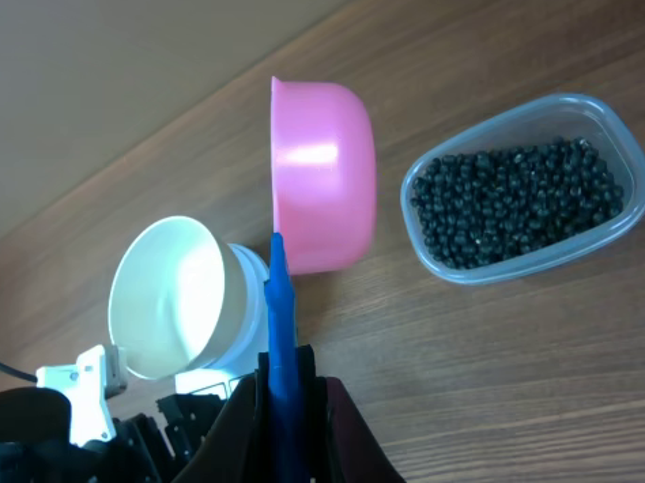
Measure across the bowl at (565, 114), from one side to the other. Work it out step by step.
True size ~ 12.1 cm
Edge pixels: (495, 117), (555, 266)
Size in the image = sqrt((555 - 495)**2 + (266 - 117)**2) = 161 px
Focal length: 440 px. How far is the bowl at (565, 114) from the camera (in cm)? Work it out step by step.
Distance = focal length * true size / size in the image = 440 * 12.1 / 161 = 33.1 cm
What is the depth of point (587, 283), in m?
0.344
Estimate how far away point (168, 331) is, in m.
0.509
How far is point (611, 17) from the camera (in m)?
0.386
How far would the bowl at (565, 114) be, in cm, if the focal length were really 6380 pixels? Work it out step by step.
Distance = focal length * true size / size in the image = 6380 * 12.1 / 161 = 479.5 cm
